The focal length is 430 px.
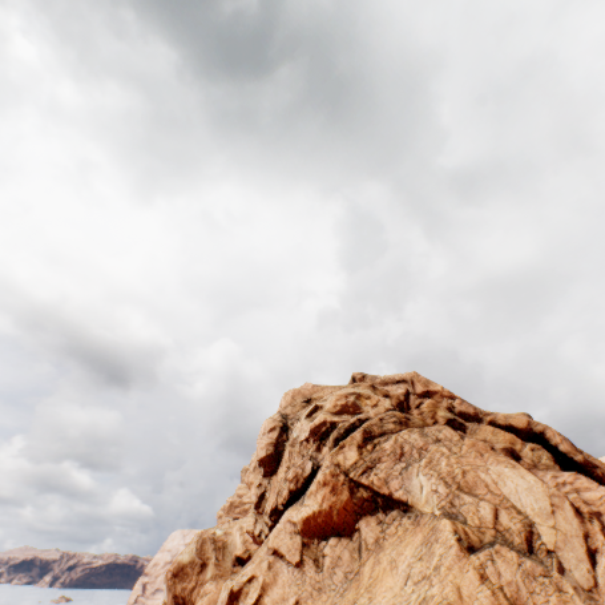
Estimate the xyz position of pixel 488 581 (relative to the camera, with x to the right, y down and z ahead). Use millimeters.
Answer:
(8458, 13012, 18146)

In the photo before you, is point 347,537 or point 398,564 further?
point 347,537

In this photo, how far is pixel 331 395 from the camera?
3061 cm

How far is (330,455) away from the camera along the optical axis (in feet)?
82.7

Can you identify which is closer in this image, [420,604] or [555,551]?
[420,604]

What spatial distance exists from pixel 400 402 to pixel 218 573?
21155 millimetres

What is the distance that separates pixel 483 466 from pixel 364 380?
526 inches

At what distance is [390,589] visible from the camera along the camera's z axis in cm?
1884

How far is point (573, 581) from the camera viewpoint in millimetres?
19473

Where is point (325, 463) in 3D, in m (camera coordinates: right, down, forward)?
(1.38, 10.28, 25.06)

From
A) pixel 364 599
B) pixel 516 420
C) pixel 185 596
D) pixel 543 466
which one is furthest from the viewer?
pixel 185 596

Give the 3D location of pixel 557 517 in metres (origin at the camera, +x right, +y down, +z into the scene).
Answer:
(14.21, 12.41, 22.57)

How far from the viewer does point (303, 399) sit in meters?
33.6

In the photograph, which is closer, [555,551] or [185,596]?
[555,551]

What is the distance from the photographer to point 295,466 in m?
26.2

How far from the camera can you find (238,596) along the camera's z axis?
21130 millimetres

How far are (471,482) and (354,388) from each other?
11864mm

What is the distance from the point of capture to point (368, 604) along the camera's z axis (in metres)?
18.7

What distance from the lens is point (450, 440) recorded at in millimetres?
26835

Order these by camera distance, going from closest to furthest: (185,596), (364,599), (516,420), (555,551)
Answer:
1. (364,599)
2. (555,551)
3. (516,420)
4. (185,596)

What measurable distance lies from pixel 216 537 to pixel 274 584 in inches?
677

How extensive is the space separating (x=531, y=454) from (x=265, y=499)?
64.5ft

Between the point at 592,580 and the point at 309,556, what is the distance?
1420 centimetres
